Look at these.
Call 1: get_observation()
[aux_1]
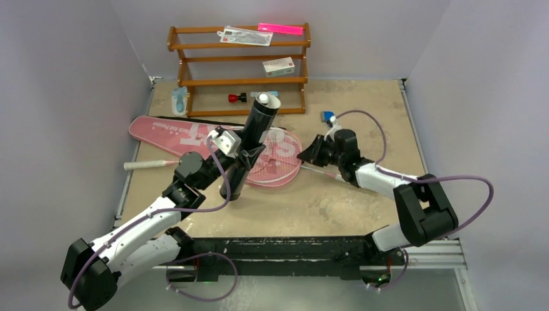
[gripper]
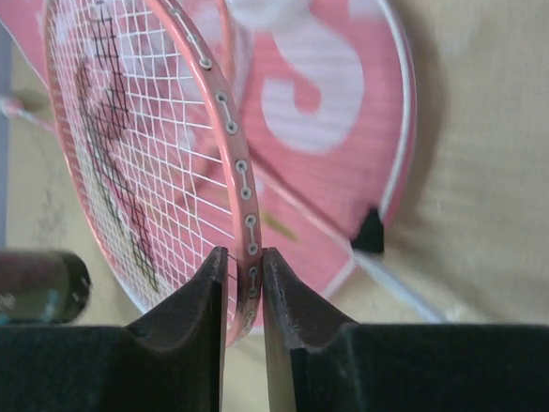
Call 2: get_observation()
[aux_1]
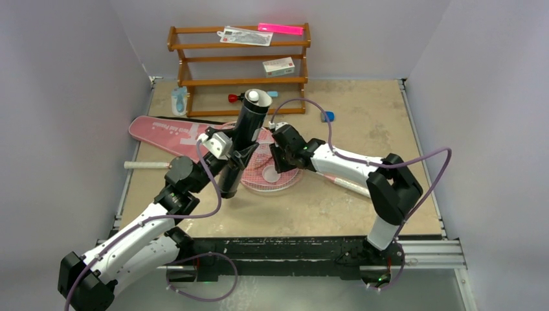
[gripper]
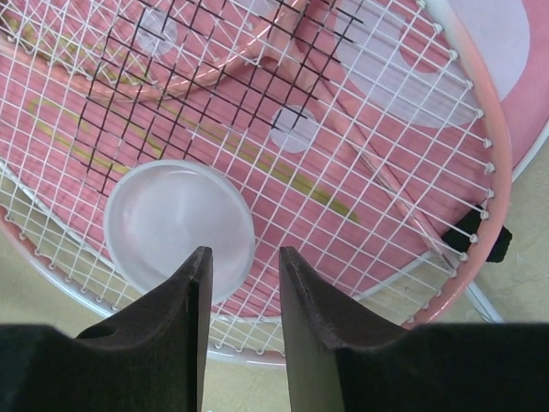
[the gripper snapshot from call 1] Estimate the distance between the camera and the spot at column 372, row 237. Roughly 18.6 centimeters.
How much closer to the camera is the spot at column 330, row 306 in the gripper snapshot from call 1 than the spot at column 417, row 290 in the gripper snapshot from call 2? 11.5 centimeters.
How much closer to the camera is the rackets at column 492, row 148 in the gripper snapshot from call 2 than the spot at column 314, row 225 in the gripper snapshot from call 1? 5.5 centimeters.
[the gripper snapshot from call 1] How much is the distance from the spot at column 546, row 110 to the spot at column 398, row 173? Roughly 5.9 centimeters.
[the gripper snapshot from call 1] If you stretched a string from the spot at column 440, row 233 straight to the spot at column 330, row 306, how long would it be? Roughly 11.7 centimeters.
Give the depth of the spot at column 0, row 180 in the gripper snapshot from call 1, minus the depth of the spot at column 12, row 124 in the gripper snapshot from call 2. 46.7 centimeters.
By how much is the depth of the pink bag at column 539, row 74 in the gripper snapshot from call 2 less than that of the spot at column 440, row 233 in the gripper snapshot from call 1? 3.1 centimeters.
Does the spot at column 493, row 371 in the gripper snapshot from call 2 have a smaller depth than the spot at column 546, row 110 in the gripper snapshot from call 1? Yes.
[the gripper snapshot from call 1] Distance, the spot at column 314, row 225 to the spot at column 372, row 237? Roughly 3.7 centimeters.
